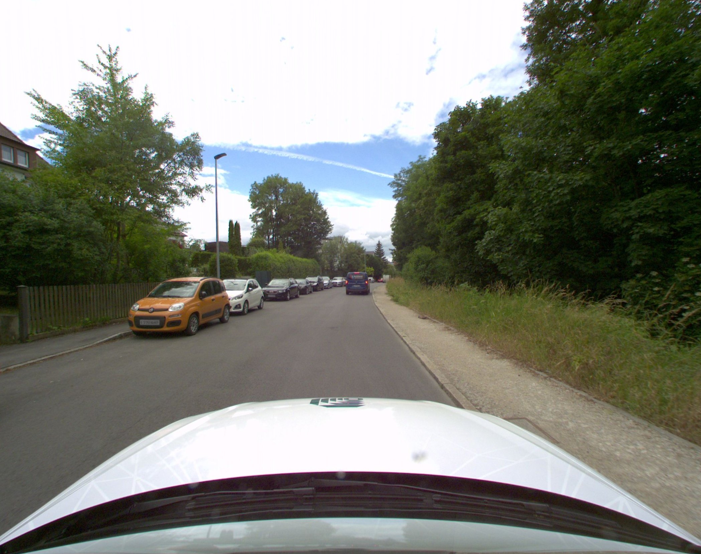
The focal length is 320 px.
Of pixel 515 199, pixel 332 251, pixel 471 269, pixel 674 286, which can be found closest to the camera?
pixel 674 286

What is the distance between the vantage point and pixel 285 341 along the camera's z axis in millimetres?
7570

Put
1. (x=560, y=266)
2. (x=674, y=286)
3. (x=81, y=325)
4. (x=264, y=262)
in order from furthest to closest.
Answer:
(x=264, y=262), (x=560, y=266), (x=81, y=325), (x=674, y=286)

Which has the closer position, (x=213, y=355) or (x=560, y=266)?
(x=213, y=355)

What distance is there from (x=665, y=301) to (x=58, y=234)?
1601 cm

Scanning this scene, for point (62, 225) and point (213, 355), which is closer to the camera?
point (213, 355)

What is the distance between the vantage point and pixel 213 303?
9.66m

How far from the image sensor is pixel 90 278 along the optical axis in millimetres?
10148

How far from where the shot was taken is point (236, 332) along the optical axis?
28.8 ft

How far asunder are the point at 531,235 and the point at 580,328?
5.81 m

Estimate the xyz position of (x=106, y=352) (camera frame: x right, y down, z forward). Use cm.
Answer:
(-503, 153, 641)

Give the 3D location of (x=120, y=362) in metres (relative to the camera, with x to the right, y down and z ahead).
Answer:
(-4.18, 1.53, 5.67)

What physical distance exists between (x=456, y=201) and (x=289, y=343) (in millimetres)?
12987

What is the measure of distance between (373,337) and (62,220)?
9703 millimetres

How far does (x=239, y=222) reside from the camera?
33049 mm

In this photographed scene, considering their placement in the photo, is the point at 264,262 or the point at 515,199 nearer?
the point at 515,199

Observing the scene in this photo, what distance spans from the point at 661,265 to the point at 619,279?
0.95 meters

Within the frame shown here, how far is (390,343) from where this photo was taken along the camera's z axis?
7.43 meters

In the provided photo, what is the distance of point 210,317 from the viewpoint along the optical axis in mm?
9587

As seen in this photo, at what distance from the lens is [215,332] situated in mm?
8824

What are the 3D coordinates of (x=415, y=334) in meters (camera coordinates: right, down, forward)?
(1.56, 1.38, 8.01)

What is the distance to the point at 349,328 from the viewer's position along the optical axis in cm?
946

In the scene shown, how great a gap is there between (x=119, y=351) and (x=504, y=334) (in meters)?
7.62
